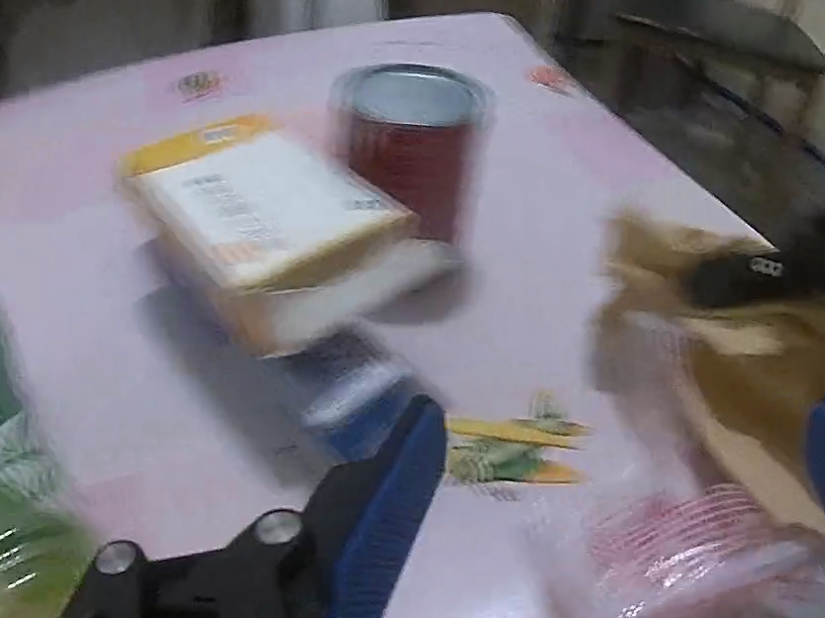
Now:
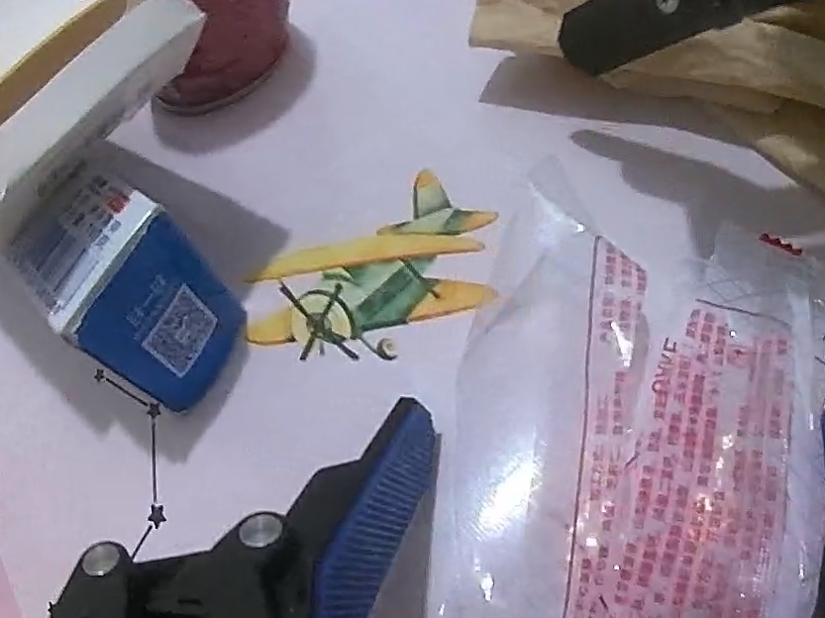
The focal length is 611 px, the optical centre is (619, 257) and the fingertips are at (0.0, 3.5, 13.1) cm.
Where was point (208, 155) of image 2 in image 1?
[394, 327]
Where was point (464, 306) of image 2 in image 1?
[563, 481]
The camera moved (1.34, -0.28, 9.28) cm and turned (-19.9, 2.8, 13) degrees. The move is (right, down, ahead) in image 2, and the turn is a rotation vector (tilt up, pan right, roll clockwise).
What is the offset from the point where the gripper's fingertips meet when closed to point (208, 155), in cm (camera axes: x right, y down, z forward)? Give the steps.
Match in image 1: (394, 327)
Lens distortion: too large to triangulate
Estimated depth ~ 15.5 cm
Right of the camera ~ -12.6 cm
Down from the camera ~ -3.1 cm
Offset = (right, down, depth) - fingertips = (-12.6, -3.1, 15.5) - (0.0, 3.5, 13.1) = (-12.6, -6.6, 2.4) cm
Is that point where the fingertips would close? no
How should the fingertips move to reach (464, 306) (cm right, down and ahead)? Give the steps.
Match in image 1: (563, 481)
Lens distortion: small
Without the rotation = (563, 481) rotated by (19.9, -2.8, -13) degrees = (563, 271)
Shift in x = 563 - 464 = 99 px
Pixels from centre = 563 - 619 = -56 px
Depth = (focal length * move right - pixels from centre * move ahead) / shift = (611 * 1.34 - (-56) * 9.28) / 99 = (818.74 - (-519.68)) / 99 = 1338.42 / 99 = 13.5 cm
Right of the camera = (x - centre x) * depth / focal length = (464 - 619) * 13.5 / 611 = -3.4 cm
Down from the camera = (y - centre y) * depth / focal length = (306 - 257) * 13.5 / 611 = 1.1 cm
Offset = (right, down, depth) - fingertips = (-3.4, 1.1, 13.5) - (0.0, 3.5, 13.1) = (-3.4, -2.4, 0.4) cm
Is that point where the fingertips would close? no
